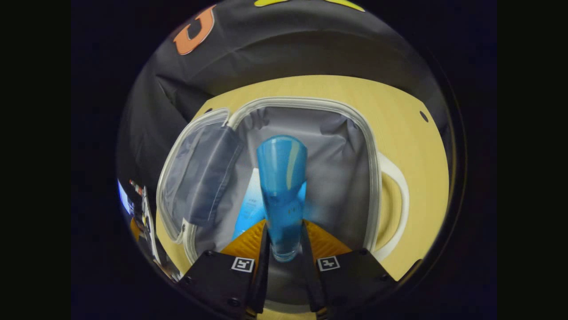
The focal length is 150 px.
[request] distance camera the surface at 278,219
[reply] 100 mm.
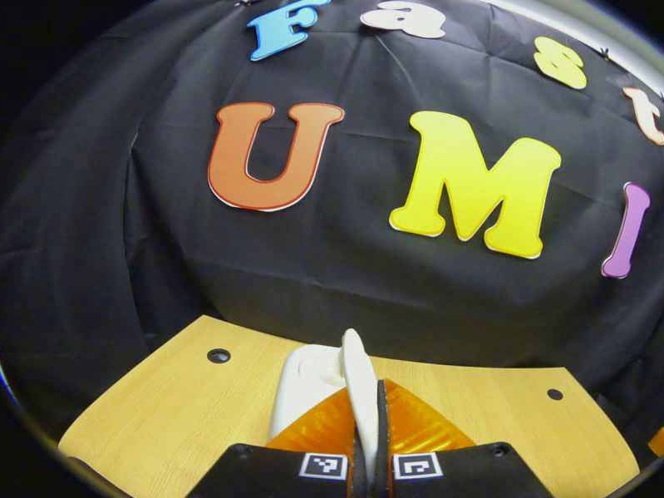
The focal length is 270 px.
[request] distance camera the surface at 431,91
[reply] 437 mm.
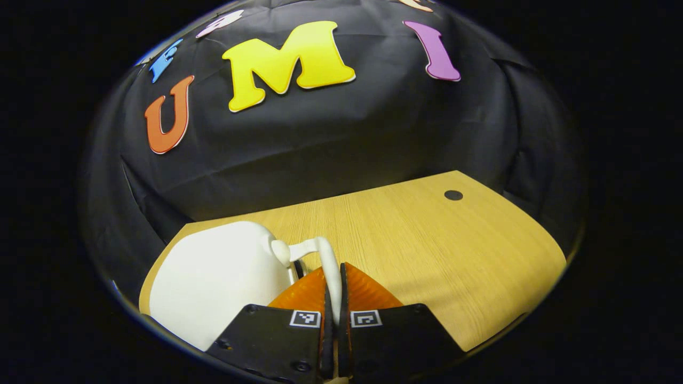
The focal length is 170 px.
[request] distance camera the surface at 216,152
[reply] 387 mm.
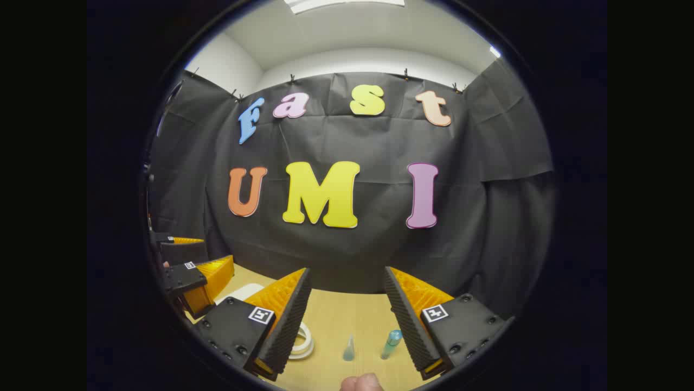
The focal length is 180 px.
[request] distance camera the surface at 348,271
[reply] 709 mm.
